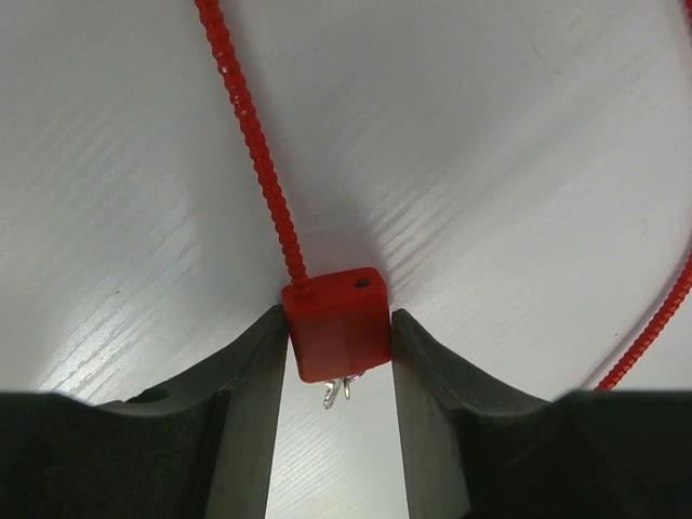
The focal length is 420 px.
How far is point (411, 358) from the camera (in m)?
0.098
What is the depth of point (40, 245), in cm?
12.4
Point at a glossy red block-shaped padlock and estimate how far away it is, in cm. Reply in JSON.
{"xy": [340, 329], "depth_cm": 13.5}
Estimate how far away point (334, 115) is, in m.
0.118
